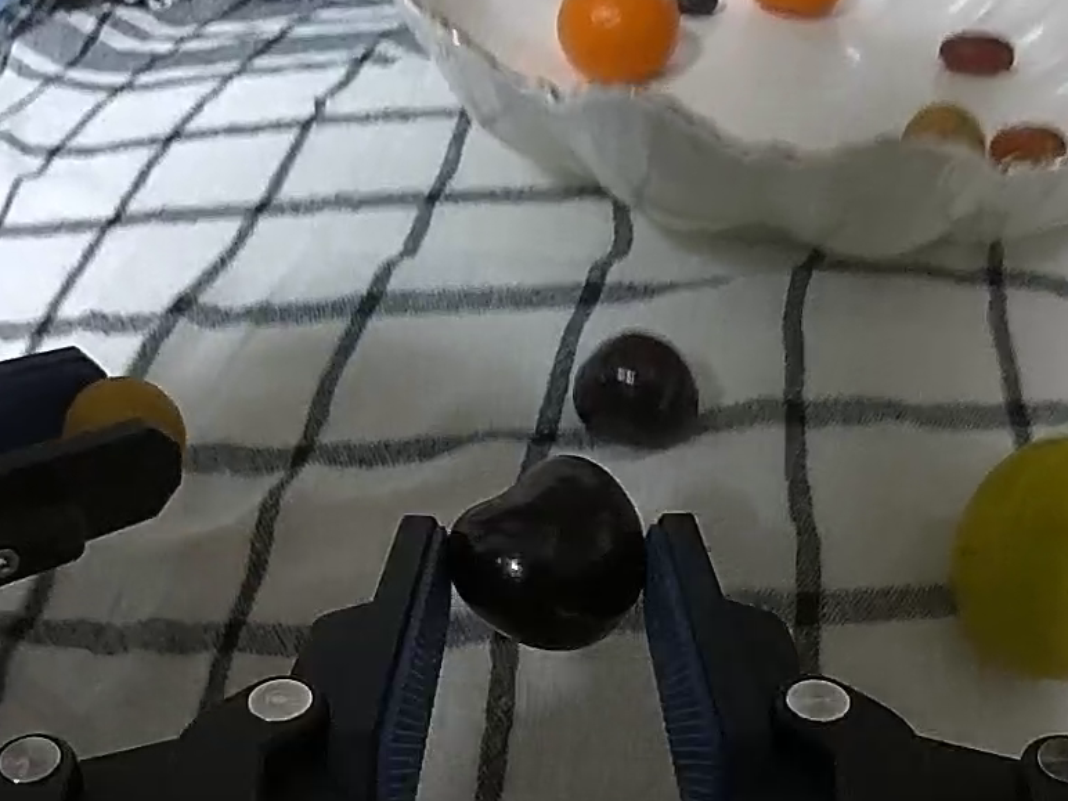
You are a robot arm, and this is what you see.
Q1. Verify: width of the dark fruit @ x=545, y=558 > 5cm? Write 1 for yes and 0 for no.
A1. 0

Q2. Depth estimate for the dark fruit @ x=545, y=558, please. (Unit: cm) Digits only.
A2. 11.4

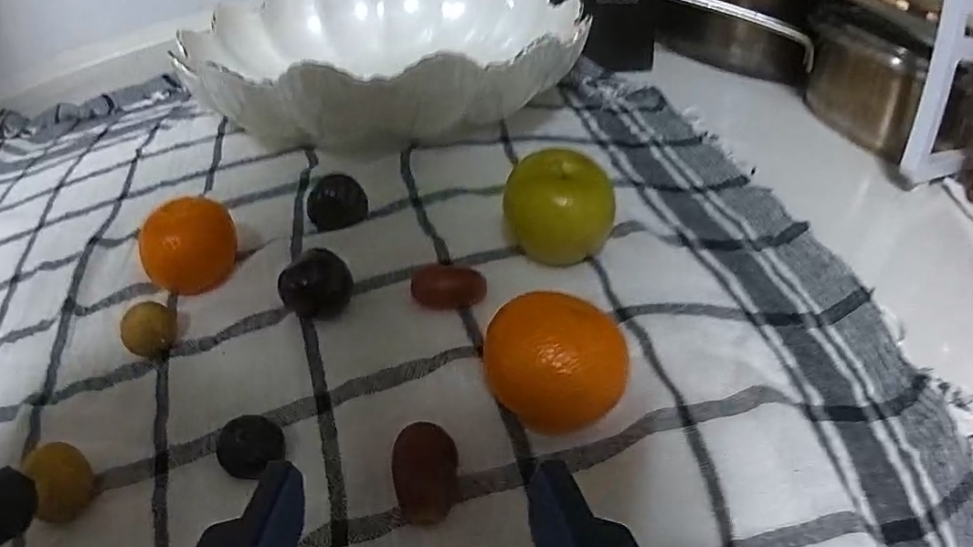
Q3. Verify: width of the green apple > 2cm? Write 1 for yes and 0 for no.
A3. 1

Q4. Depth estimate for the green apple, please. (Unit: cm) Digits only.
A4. 21.1

